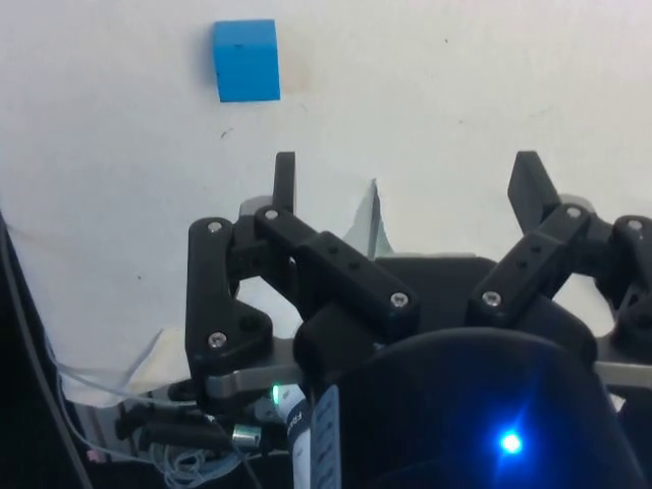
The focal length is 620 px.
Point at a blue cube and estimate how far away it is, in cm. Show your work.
Pixel: (247, 60)
Edges: (214, 63), (277, 58)
Apparent span = √((277 - 214)² + (63 - 58)²) = 63 px
Physical span ≈ 5.0 cm
Depth = focal length · physical span / apparent span = 620 · 5.0 / 63 = 49.2 cm
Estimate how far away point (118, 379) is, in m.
0.815
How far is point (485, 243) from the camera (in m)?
0.707
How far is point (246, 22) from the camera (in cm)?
51.5
